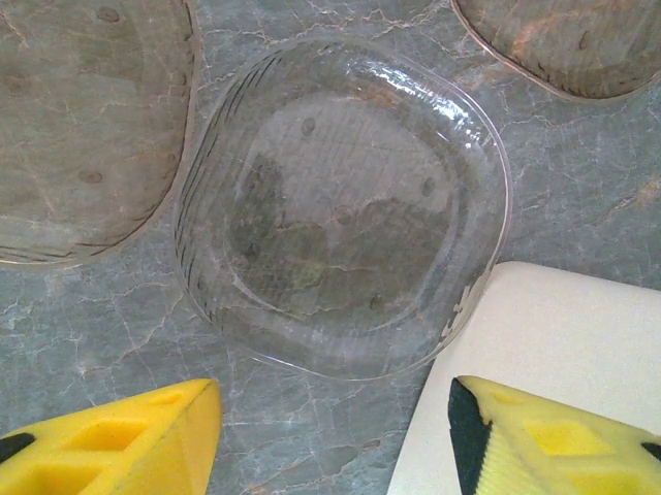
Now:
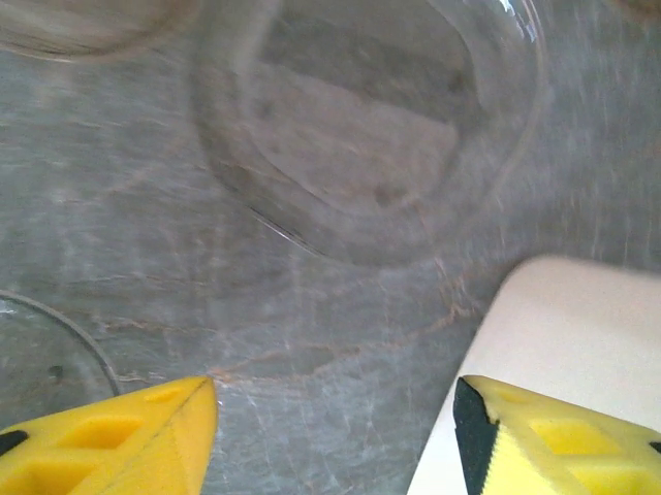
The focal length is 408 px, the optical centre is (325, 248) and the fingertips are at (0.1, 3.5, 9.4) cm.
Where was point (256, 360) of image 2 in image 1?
[286, 470]
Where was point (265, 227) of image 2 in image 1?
[269, 359]
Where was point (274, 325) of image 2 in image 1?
[296, 436]
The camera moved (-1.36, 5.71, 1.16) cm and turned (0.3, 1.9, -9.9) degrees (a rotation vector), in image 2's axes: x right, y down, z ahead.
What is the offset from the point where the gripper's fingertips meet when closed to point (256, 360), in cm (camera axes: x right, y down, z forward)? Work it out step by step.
In image 1: (286, 470)
Lens distortion: small
Corrected for the turn = (286, 470) rotated by (-0.3, -1.9, 9.9) degrees = (234, 463)
Parallax in y = 463 - 360 = 103 px
Pixels from centre = 463 - 248 = 215 px
Depth = (focal length × move down - pixels from centre × move ahead) / parallax = (408 × 5.71 - 215 × 1.16) / 103 = (2329.68 - 249.4) / 103 = 2080.28 / 103 = 20.2 cm
Right of the camera = (x - centre x) × depth / focal length = (256 - 325) × 20.2 / 408 = -3.4 cm
Down from the camera = (y - centre y) × depth / focal length = (360 - 248) × 20.2 / 408 = 5.5 cm
From the fingertips = (right, down, depth) - fingertips = (-3.4, 5.5, 20.2) - (0.1, 3.5, 9.4) = (-3.5, 2.0, 10.8) cm
Between the fingers? no
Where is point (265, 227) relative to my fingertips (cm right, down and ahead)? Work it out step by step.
In image 1: (269, 359)
Lens distortion: small
Corrected for the turn = (269, 359) rotated by (-0.3, -1.9, 9.9) degrees = (237, 349)
Parallax in y = 349 - 227 = 122 px
Pixels from centre = 349 - 248 = 101 px
Depth = (focal length × move down - pixels from centre × move ahead) / parallax = (408 × 5.71 - 101 × 1.16) / 122 = (2329.68 - 117.16) / 122 = 2212.52 / 122 = 18.1 cm
Right of the camera = (x - centre x) × depth / focal length = (265 - 325) × 18.1 / 408 = -2.7 cm
Down from the camera = (y - centre y) × depth / focal length = (227 - 248) × 18.1 / 408 = -0.9 cm
From the fingertips = (right, down, depth) - fingertips = (-2.7, -0.9, 18.1) - (0.1, 3.5, 9.4) = (-2.8, -4.4, 8.7) cm
Between the fingers? no
